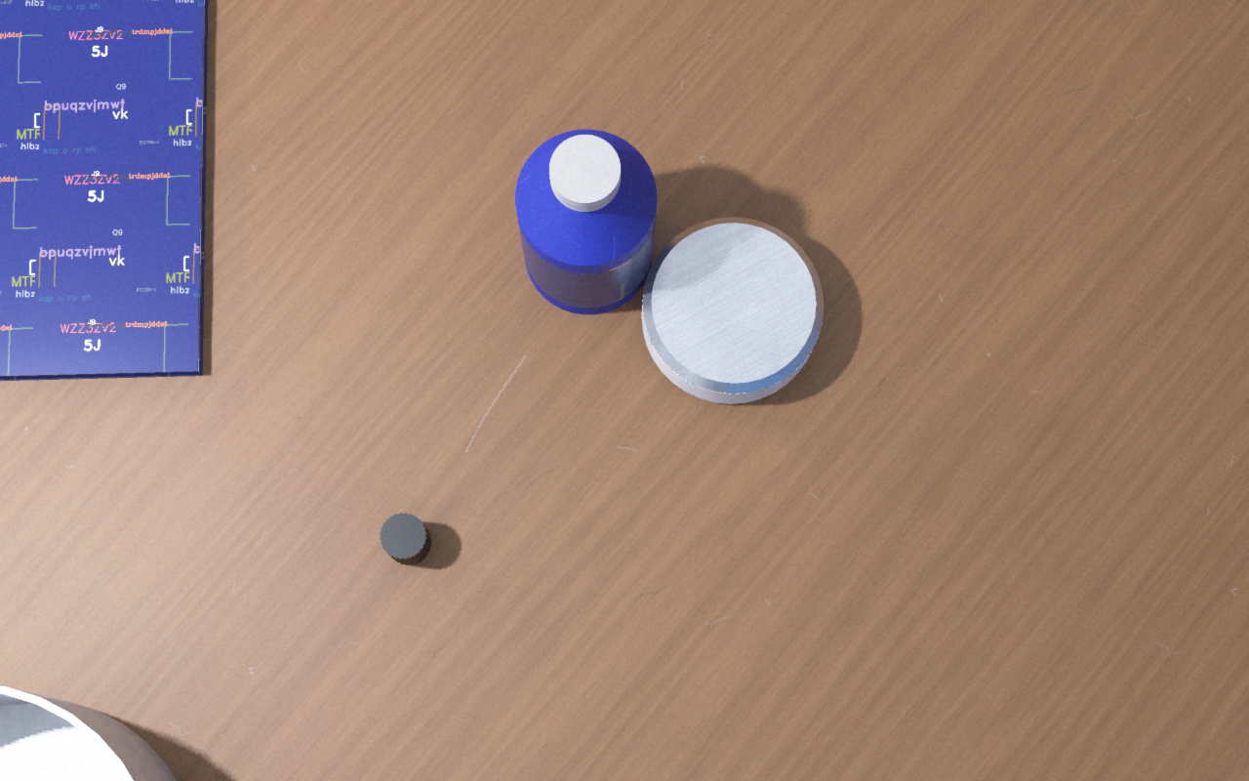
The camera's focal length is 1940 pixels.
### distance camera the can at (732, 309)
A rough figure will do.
It's about 906 millimetres away.

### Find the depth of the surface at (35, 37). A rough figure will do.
The depth is 954 millimetres.

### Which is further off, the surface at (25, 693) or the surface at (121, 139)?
I'd go with the surface at (121, 139).

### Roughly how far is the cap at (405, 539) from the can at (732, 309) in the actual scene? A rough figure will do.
The distance is about 185 millimetres.

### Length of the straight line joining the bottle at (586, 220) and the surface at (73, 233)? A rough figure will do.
Close to 270 millimetres.

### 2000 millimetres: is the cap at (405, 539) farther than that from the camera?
no

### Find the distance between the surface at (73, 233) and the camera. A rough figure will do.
The camera is 935 millimetres from the surface at (73, 233).

